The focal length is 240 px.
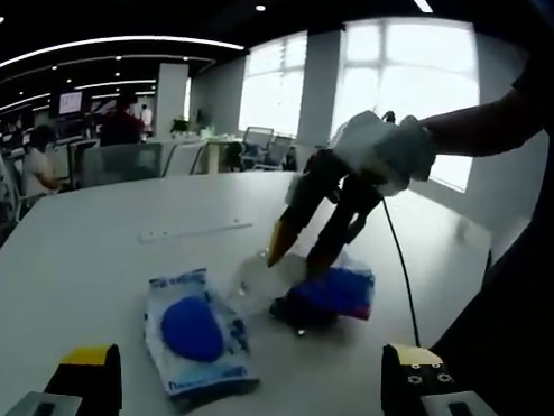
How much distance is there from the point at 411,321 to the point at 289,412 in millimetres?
256

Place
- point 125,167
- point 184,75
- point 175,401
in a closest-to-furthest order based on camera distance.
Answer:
point 175,401
point 125,167
point 184,75

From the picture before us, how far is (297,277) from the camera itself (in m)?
0.261

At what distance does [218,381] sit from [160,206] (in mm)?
573

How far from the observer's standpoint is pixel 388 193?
0.197m

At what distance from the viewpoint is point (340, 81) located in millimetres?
2504

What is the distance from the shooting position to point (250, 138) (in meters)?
3.325

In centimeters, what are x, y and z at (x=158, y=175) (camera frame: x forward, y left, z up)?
(111.0, 60.2, 18.0)

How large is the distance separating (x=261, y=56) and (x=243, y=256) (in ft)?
14.393

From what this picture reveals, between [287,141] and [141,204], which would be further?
[287,141]

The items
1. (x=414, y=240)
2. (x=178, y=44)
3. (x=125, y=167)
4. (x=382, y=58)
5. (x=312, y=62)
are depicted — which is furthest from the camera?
(x=178, y=44)

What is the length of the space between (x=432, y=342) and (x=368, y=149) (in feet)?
1.087

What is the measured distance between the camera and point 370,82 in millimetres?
2191

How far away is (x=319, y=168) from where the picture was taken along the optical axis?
229mm

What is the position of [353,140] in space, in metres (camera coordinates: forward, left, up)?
(0.185, -0.064, 0.057)

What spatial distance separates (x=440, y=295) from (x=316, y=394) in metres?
0.349

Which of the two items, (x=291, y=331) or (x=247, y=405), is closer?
(x=247, y=405)

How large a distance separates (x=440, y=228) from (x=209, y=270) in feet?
2.736

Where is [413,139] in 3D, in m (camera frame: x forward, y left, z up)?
(0.170, -0.114, 0.060)

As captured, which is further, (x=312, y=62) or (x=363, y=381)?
(x=312, y=62)

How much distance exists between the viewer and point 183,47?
3.998 metres

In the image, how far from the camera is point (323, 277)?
34.0 centimetres

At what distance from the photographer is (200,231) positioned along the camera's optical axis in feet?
1.757
